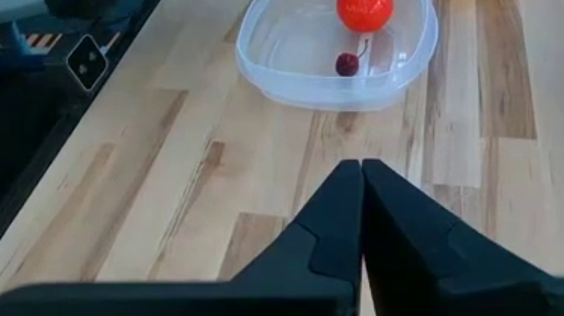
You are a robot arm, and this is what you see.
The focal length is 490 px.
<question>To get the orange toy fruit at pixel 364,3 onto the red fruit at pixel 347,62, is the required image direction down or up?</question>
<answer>down</answer>
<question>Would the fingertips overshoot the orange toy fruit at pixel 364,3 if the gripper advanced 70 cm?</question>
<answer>yes</answer>
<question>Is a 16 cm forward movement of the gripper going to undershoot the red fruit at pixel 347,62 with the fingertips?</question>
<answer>yes</answer>
